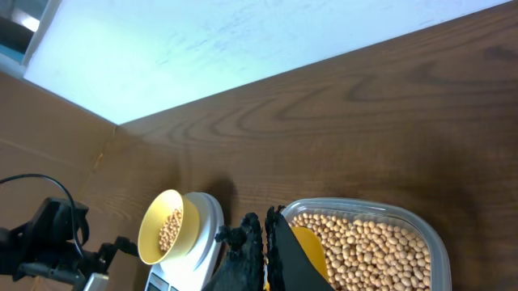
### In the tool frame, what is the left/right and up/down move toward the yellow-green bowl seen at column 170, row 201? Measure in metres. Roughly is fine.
left: 0.16 metres, then down: 0.22 metres

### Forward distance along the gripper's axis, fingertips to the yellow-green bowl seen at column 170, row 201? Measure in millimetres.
312 millimetres

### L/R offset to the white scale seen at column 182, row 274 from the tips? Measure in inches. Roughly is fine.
left: 5 inches

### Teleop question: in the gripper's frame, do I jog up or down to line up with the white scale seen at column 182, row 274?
down

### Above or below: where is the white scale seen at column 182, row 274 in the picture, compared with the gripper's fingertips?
below

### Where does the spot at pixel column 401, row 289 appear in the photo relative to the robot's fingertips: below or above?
below

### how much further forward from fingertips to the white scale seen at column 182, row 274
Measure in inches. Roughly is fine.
9 inches

